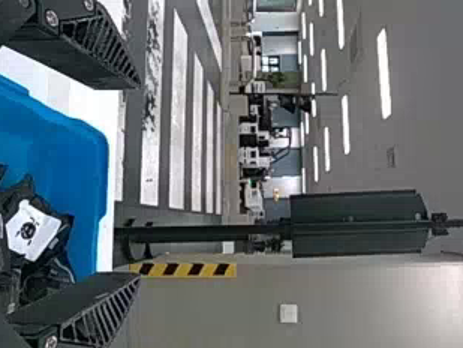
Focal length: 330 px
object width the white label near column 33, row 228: 56 mm
